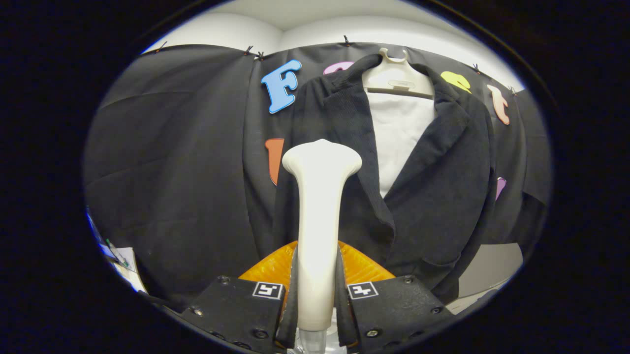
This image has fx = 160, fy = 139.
Question: At what distance from the camera does pixel 308,230 appear? A rough figure will do. Spell it out.
Answer: Five inches

Question: Is pixel 314,237 nearer than 7 inches to the camera or not?
Answer: Yes

Question: How far back from the lens is pixel 285,189? A rough figure will do. Spell it out.
Answer: Thirteen inches

Question: How far is pixel 303,127 away from pixel 359,100? A rough figure will do. Spell it out.
Answer: Five inches

Question: Can you see whether pixel 405,143 or pixel 264,240 is farther from the camera?
Answer: Pixel 264,240

